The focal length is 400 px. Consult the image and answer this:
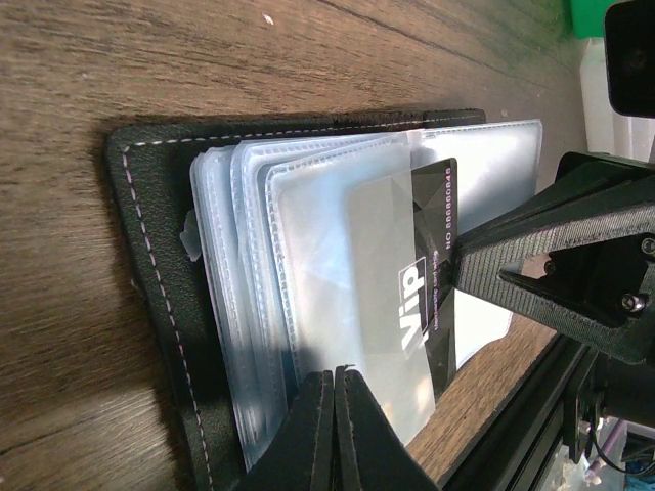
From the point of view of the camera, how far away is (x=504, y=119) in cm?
20.4

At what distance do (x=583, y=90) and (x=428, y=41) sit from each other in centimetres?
24.9

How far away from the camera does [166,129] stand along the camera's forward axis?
74 millimetres

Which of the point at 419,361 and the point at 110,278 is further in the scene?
the point at 419,361

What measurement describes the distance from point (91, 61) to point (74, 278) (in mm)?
37

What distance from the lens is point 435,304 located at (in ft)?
0.438

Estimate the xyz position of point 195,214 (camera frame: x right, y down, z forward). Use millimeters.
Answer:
(-25, -6, 75)

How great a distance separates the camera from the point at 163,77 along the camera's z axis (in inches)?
2.98

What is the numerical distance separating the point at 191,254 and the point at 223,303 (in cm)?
1.1

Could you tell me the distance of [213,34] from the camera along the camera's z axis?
83mm

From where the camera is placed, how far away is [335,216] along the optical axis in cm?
9.4

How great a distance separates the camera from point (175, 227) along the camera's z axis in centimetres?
7.3

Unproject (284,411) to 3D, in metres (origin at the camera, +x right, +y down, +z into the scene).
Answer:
(-0.011, 0.036, 0.089)

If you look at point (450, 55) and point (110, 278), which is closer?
point (110, 278)

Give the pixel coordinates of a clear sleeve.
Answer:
(328, 215)

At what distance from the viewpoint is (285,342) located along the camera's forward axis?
8.7 centimetres

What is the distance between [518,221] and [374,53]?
0.074 m

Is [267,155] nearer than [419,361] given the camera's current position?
Yes
